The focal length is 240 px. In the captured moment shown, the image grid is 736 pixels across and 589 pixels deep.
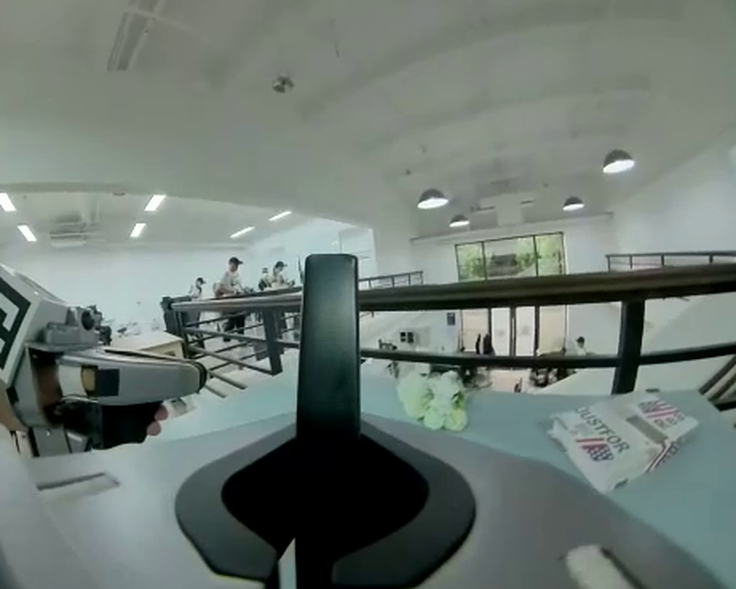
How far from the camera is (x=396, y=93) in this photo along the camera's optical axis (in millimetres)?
2619

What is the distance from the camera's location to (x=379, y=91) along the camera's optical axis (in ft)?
8.406

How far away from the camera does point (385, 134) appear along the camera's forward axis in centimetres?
345.5

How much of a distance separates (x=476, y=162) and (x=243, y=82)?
13.597 ft

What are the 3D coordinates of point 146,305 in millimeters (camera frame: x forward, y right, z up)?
(3863, -4705, -267)

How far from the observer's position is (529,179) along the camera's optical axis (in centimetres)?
460.4

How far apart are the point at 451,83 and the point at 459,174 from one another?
233.2 cm

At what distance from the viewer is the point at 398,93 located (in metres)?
2.624

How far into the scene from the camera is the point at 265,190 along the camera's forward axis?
268.1cm

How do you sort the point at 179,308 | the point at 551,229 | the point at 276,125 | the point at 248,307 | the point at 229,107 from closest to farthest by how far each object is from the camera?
1. the point at 248,307
2. the point at 179,308
3. the point at 229,107
4. the point at 276,125
5. the point at 551,229

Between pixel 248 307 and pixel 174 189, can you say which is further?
pixel 174 189

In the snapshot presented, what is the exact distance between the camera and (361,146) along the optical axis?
12.071ft

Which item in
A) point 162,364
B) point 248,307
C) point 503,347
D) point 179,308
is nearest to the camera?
point 162,364

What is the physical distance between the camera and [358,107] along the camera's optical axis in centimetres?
282.4

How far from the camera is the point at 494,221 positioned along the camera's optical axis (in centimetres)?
538.5

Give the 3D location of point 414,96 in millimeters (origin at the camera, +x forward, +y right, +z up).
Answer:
(2685, 695, 2646)

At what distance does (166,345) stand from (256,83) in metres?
2.871

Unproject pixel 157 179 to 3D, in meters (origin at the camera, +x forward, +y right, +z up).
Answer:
(1.590, -1.926, 1.081)

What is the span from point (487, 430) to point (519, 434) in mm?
60

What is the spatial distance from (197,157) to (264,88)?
1178 mm

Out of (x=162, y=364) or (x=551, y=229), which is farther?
(x=551, y=229)

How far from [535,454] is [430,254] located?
6275mm

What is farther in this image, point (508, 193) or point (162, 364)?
point (508, 193)
